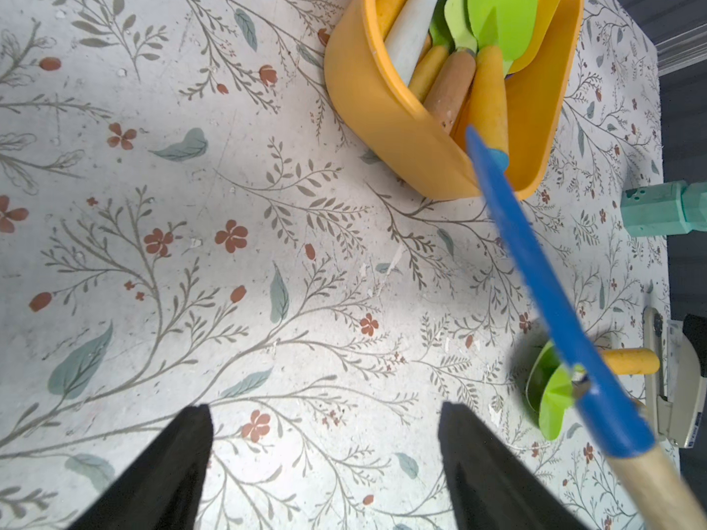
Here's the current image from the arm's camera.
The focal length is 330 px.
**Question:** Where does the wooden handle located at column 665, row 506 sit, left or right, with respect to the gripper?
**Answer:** Right

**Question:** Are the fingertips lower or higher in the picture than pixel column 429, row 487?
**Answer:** Higher

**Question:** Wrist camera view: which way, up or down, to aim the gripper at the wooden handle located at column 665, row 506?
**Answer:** Down

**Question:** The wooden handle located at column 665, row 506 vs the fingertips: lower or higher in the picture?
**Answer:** Lower

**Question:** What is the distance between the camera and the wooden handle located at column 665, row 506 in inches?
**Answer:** Approximately 4.3 inches

